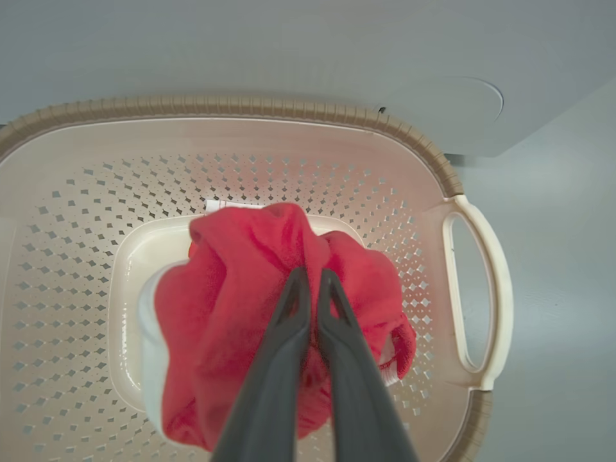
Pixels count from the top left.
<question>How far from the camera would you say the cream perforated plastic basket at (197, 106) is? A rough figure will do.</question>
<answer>approx. 17cm</answer>
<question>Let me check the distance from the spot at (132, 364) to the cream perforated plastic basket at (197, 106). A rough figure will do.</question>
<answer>approx. 21cm</answer>
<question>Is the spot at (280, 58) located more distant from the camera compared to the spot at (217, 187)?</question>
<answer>no</answer>
